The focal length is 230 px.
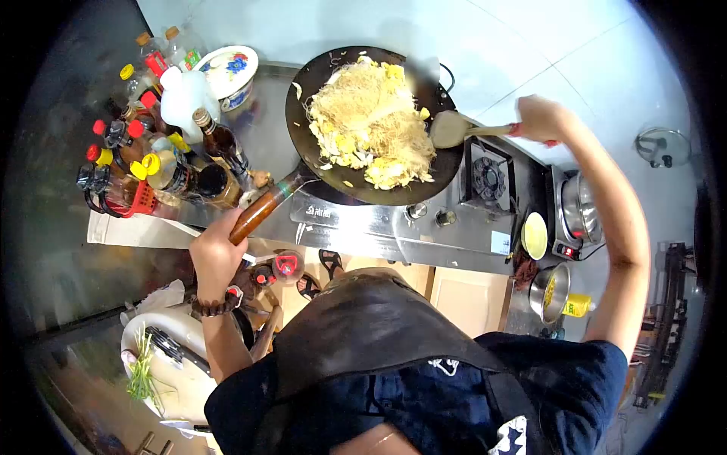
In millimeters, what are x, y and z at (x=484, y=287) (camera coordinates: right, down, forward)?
(553, 232, 877)

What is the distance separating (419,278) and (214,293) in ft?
4.066

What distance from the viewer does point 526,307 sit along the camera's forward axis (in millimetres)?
691

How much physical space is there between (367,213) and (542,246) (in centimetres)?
103.2

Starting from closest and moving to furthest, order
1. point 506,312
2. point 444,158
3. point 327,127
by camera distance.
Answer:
point 327,127 → point 444,158 → point 506,312

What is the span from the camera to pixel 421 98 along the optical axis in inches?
19.39

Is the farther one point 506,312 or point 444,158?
point 506,312

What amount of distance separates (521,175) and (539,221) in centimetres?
21.2

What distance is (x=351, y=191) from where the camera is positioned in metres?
0.415

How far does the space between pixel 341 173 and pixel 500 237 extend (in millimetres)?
553

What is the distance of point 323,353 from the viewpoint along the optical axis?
0.232 m

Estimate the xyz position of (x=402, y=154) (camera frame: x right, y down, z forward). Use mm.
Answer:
(100, -170, 474)

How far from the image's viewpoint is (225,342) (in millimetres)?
282

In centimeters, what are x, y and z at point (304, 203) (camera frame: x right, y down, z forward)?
(-11.9, -6.9, 52.9)

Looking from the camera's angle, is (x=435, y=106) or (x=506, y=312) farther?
(x=506, y=312)

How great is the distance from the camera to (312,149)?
0.424 m

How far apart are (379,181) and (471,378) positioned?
388mm

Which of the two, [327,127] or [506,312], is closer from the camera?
[327,127]

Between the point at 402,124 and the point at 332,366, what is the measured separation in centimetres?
46.7

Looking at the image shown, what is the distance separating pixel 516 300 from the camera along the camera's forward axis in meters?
0.667

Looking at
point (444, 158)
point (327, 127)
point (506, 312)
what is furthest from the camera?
point (506, 312)

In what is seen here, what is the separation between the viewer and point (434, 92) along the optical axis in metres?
0.478

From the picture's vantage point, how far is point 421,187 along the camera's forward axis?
46.8cm
